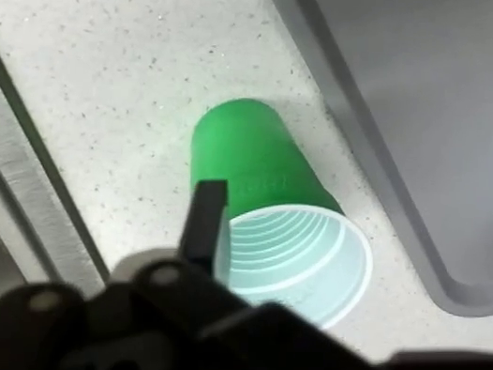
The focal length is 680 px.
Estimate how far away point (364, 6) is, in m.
0.379
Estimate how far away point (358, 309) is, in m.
0.522
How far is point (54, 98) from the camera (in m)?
0.372
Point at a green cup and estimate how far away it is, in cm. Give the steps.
Pixel: (297, 262)
Edge pixels: (197, 125), (335, 321)
Span in pixels = √((335 − 197)² + (321 − 125)²) = 240 px
Real span ≈ 13.1 cm
Depth = focal length × real span ÷ span in pixels = 680 × 13.1 ÷ 240 = 37.1 cm
